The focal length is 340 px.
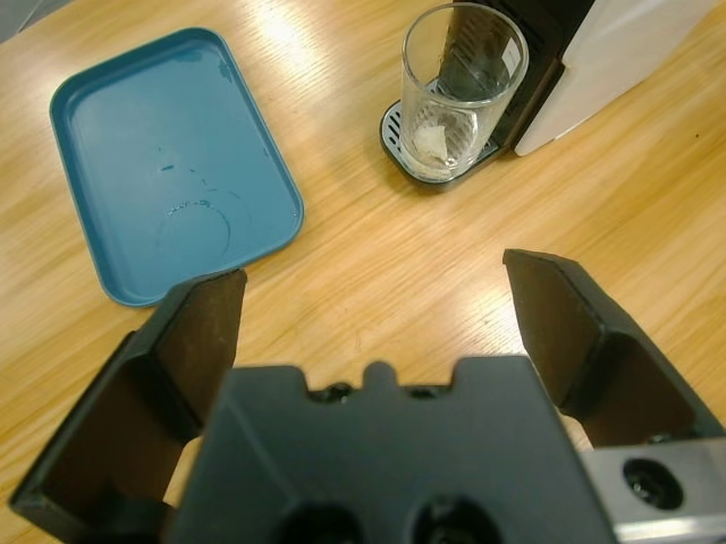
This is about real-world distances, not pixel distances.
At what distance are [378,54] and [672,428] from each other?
14.39 inches

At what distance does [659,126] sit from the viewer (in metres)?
0.307

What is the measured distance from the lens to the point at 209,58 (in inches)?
12.44

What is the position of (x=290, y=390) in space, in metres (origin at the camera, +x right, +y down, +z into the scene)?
(-0.013, 0.016, 0.054)

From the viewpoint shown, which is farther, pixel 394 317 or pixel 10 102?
pixel 10 102

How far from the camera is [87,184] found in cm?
29.0

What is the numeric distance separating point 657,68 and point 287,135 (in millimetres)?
361

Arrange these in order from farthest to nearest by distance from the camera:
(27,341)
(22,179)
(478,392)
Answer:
(22,179), (27,341), (478,392)

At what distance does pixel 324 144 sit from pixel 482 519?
31.2 centimetres

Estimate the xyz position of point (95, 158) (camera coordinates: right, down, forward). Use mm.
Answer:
(-244, -121, 296)

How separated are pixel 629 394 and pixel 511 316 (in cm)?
20.8

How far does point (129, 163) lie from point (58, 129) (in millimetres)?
74

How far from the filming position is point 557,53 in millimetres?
188

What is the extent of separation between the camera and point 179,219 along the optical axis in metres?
0.285

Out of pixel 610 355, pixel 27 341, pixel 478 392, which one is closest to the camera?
pixel 478 392

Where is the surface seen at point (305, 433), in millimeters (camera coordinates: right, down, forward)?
(-9, 20, 48)

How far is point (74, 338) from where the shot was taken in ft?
0.871

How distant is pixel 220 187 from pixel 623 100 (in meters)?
0.379

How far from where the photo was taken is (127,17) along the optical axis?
32.7 centimetres

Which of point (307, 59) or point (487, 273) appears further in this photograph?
point (307, 59)

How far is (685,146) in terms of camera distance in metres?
0.303

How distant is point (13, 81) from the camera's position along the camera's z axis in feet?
1.020

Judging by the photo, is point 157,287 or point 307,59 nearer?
point 157,287
